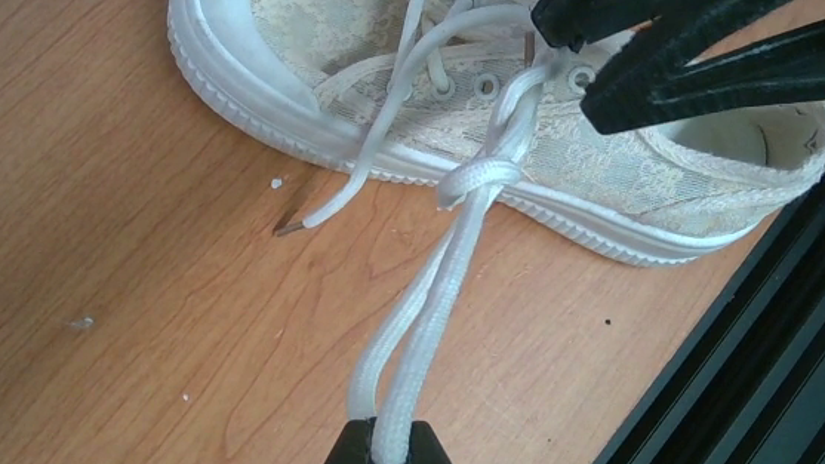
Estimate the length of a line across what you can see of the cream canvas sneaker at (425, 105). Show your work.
Actual span ≈ 23.0 cm
Edge pixels: (171, 1), (741, 235)
Span in pixels = √((741 - 171)² + (235 - 1)²) = 616 px
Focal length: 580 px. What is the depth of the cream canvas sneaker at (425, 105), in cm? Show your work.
Distance = focal length × actual span / span in pixels = 580 × 23.0 / 616 = 21.7 cm
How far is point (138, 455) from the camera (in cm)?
23.0
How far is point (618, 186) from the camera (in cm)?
20.5
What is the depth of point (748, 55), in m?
0.135
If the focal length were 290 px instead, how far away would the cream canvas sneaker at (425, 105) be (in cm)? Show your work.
Distance = focal length × actual span / span in pixels = 290 × 23.0 / 616 = 10.8 cm
